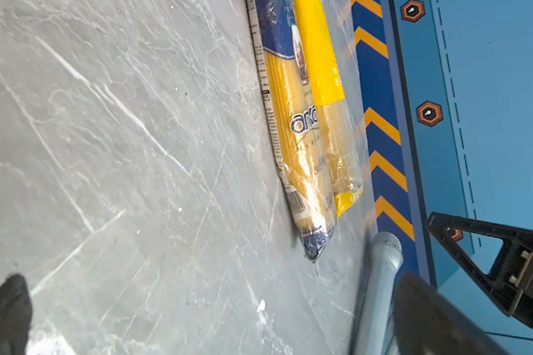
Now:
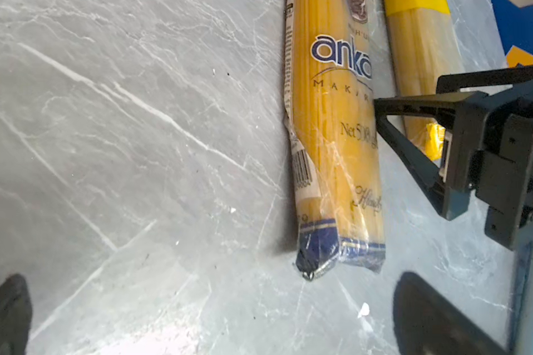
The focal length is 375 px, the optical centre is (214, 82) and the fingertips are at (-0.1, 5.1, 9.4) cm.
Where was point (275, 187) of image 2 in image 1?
[210, 194]
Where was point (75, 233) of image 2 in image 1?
[63, 213]
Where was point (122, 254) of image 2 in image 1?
[97, 236]
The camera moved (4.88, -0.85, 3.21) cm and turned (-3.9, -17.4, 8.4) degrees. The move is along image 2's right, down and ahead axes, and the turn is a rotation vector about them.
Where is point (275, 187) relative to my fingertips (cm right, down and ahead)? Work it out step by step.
Match in image 1: (210, 194)
Lens distortion: small
Without the rotation = (210, 194) rotated by (3.9, 17.4, -8.4) degrees = (341, 162)
Parallax in x = 341 - 275 = 66 px
Pixels from centre = 341 - 214 = 127 px
Depth = (focal length × move right - pixels from centre × move ahead) / parallax = (375 × 4.88 - 127 × 3.21) / 66 = (1830 - 407.67) / 66 = 1422.33 / 66 = 21.6 cm
Right of the camera ≈ 3.5 cm
Down from the camera ≈ 5.6 cm
From the fingertips = (right, down, depth) - fingertips = (3.5, 5.6, 21.6) - (-0.1, 5.1, 9.4) = (3.6, 0.5, 12.2) cm
Is that point where the fingertips would close? no
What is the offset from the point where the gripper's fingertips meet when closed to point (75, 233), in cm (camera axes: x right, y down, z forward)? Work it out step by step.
Match in image 1: (63, 213)
Lens distortion: small
Without the rotation = (63, 213) rotated by (3.9, 17.4, -8.4) degrees = (202, 189)
Parallax in x = 202 - 75 = 127 px
Pixels from centre = 202 - 214 = -12 px
Depth = (focal length × move right - pixels from centre × move ahead) / parallax = (375 × 4.88 - (-12) × 3.21) / 127 = (1830 - (-38.52)) / 127 = 1868.52 / 127 = 14.7 cm
Right of the camera ≈ -5.4 cm
Down from the camera ≈ 5.6 cm
From the fingertips = (right, down, depth) - fingertips = (-5.4, 5.6, 14.7) - (-0.1, 5.1, 9.4) = (-5.3, 0.5, 5.3) cm
Is that point where the fingertips would close? no
